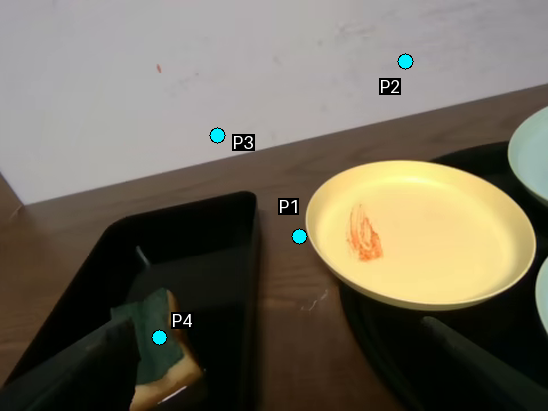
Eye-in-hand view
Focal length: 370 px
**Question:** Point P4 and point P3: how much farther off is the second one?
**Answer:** From the viewpoint, point P3 is farther than point P4 by approximately 320 mm.

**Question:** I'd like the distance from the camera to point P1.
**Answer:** Measured from the camera, point P1 is 405 mm away.

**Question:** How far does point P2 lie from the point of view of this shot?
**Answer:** Point P2 is at a depth of 548 mm.

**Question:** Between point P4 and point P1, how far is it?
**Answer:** The segment joining point P1 and point P4 has a length of 177 mm.

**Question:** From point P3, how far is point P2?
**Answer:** The estimated distance from point P2 to point P3 is 314 mm.

